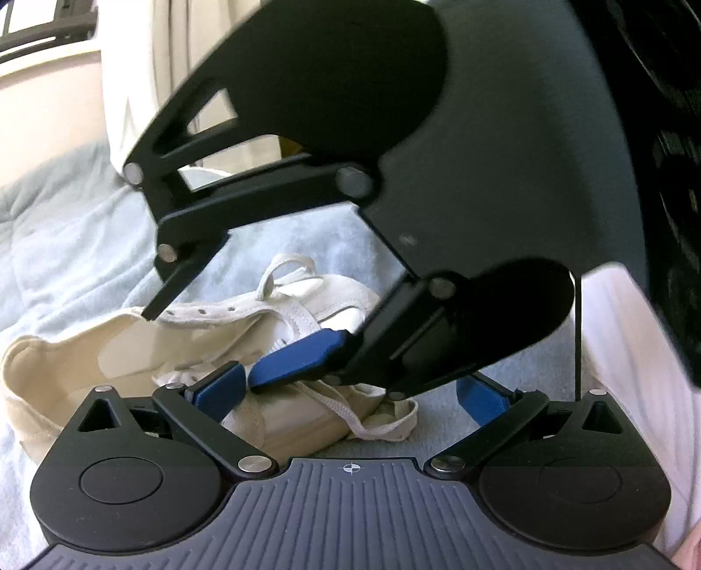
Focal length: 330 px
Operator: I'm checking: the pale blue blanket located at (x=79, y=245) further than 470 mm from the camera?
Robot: No.
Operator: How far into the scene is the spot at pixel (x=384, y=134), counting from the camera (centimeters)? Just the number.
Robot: 6.1
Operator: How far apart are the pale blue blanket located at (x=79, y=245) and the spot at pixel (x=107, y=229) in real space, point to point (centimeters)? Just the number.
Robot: 4.5
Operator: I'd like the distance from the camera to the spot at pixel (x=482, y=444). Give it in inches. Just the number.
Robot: 2.7
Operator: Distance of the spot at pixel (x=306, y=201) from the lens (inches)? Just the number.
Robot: 3.0
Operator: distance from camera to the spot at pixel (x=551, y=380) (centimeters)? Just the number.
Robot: 23.1
